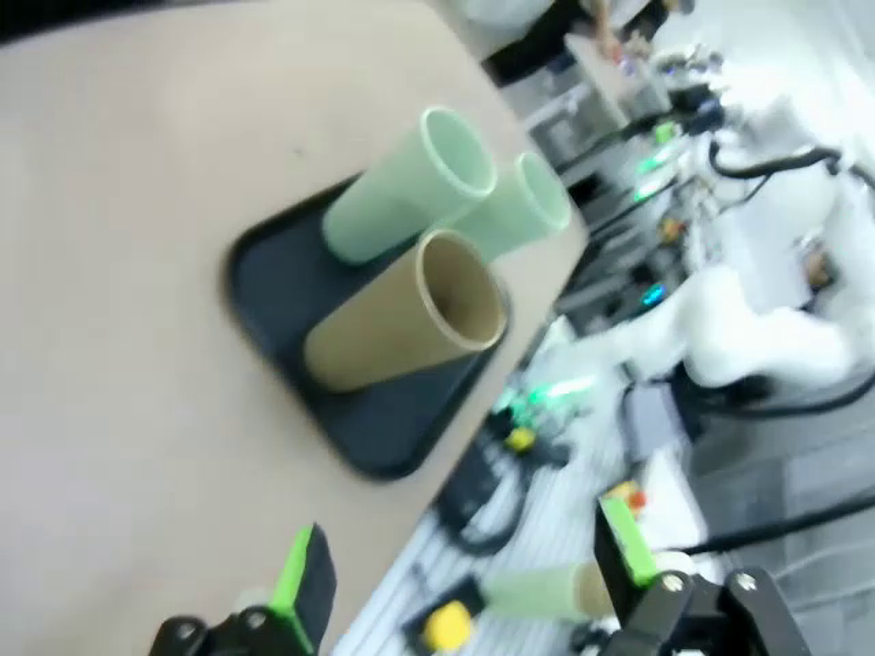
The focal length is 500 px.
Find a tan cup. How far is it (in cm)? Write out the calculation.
Location: (402, 315)
Opposite edges: (369, 283), (437, 366)
Span in the image = √((437 − 369)² + (366 − 283)²) = 107 px
True span ≈ 7.5 cm
Distance from the camera = focal length × true span / span in the image = 500 × 7.5 / 107 = 35.0 cm
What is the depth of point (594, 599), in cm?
54.0
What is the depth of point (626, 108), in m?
1.872
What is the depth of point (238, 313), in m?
0.378
